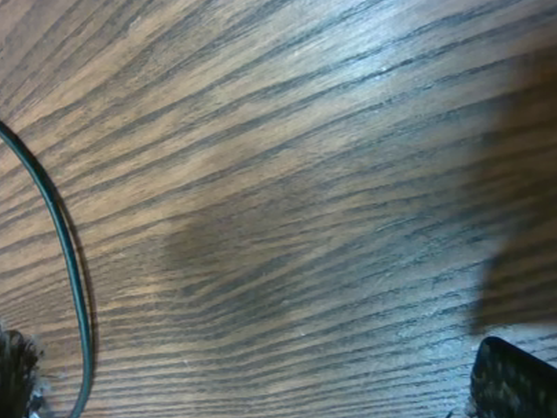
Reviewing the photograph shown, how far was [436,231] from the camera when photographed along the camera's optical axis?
105 mm

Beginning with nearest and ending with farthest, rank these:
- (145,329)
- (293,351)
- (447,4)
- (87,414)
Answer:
1. (447,4)
2. (293,351)
3. (145,329)
4. (87,414)

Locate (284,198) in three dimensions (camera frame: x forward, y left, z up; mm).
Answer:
(116, -1, 3)

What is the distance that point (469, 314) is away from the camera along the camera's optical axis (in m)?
0.11

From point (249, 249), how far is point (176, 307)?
0.123 feet

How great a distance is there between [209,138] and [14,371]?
69 mm

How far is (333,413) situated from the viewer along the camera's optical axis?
0.14 meters

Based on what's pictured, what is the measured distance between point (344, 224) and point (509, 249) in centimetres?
3.7

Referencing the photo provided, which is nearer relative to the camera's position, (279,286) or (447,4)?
(447,4)

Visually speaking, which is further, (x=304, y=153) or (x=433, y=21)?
(x=304, y=153)

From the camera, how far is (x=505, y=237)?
9.9 centimetres

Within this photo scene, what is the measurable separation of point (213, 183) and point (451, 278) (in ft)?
0.21

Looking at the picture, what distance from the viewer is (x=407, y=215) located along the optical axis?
106mm

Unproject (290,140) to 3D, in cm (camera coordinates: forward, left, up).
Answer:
(11.0, -0.3, 1.7)

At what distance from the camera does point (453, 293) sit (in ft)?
0.36

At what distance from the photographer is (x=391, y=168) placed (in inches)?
4.06

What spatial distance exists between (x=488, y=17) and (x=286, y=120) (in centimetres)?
4.7

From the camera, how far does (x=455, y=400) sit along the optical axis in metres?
0.12

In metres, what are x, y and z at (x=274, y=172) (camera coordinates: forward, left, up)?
(0.115, 0.001, 0.009)

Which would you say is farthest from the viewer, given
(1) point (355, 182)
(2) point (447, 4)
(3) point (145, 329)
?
(3) point (145, 329)

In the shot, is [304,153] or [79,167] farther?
[79,167]

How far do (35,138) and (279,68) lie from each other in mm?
89

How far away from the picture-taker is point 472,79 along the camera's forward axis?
3.57 inches
